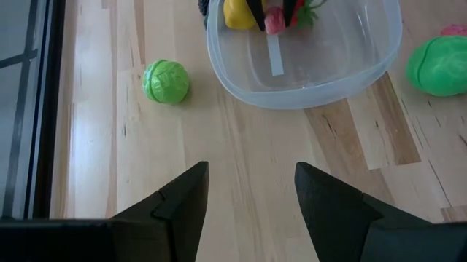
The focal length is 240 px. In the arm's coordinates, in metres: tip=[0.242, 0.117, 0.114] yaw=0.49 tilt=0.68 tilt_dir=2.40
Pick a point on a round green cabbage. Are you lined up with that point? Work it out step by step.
Round green cabbage: pixel (166, 81)
Spot straight below the gripper: (280, 188)
Offset right in the image ≈ -0.110 m
Offset up in the image ≈ 0.112 m
Image right, in the arm's axes = (cos(yaw), sin(yaw)) = (cos(0.49), sin(0.49)) = (0.882, 0.471)
Image up, in the arm's axes = (-sin(yaw), cos(yaw)) = (-0.471, 0.882)
Move = offset right * image right + offset up * image up = -0.110 * (0.882, 0.471) + 0.112 * (-0.471, 0.882) = (-0.150, 0.047) m
Goal = tip + move = (0.242, 0.117) + (-0.150, 0.047) = (0.092, 0.164) m
Length of the move = sqrt((-0.150)^2 + 0.047^2) = 0.157 m
Lined up (within 0.02 m)? 0.157 >= 0.02, so no
